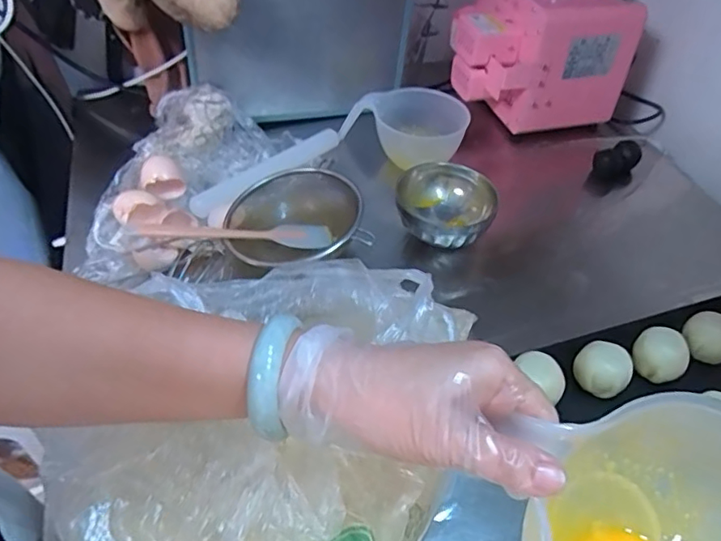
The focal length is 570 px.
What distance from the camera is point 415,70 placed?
0.994 meters

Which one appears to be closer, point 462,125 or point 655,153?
point 462,125

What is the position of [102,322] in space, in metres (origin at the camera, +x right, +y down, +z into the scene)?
(-0.123, 0.025, 0.291)

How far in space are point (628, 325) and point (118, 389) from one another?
0.468m

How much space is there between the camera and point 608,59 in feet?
2.383

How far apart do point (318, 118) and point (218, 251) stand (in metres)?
0.328

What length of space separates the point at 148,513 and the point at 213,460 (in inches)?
1.77

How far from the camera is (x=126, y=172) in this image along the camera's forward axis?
0.677 m

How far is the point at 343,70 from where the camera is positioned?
31.79 inches

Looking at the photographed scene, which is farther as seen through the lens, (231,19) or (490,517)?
(231,19)

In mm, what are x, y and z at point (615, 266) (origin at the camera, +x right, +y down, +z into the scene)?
(294, -4, 624)

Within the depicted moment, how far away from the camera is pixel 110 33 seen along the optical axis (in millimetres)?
849

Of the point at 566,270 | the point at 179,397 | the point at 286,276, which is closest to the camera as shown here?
the point at 179,397

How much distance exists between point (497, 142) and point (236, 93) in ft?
1.230

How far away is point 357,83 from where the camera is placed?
2.671 feet

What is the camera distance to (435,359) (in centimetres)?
26.2

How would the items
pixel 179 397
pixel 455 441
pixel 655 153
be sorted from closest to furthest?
1. pixel 455 441
2. pixel 179 397
3. pixel 655 153

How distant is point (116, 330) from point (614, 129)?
30.94 inches

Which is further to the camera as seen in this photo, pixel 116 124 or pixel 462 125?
pixel 116 124

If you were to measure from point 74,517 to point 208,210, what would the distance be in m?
0.390

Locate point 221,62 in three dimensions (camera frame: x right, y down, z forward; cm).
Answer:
(-17.4, -26.5, 73.7)

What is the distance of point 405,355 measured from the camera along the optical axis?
0.268m

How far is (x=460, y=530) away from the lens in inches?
16.78
